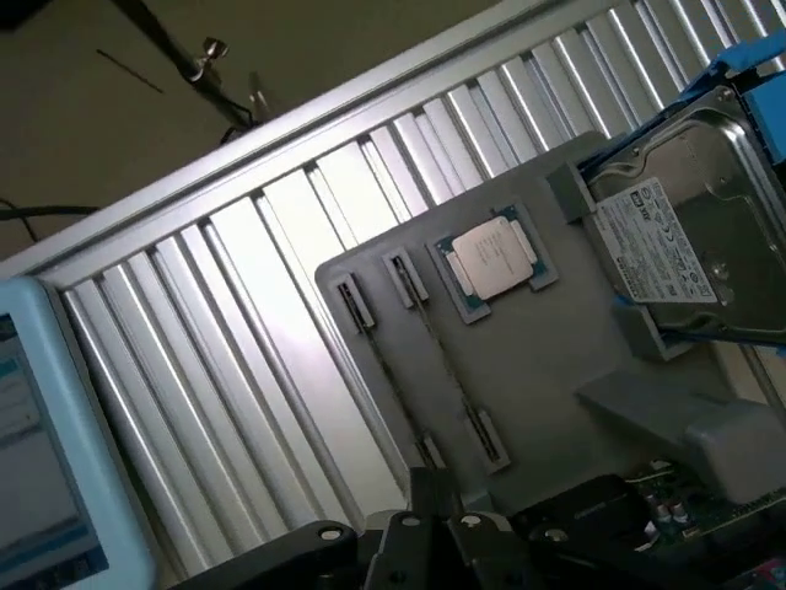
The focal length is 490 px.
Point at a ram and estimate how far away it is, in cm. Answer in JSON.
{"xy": [442, 359], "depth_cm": 30.7}
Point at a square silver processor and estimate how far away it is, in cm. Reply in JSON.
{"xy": [491, 261], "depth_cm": 29.4}
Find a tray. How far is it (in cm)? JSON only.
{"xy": [553, 357], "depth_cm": 30.7}
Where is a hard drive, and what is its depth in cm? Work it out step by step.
Position in the image: (688, 246)
Opposite edges: (648, 131), (746, 341)
Span in pixels = √((746 − 648)² + (341 − 131)²) = 232 px
Physical span ≈ 10.0 cm
Depth = focal length × physical span / span in pixels = 490 × 10.0 / 232 = 21.1 cm
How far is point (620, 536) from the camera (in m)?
0.234
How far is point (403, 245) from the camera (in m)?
0.309
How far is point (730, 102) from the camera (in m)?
0.162
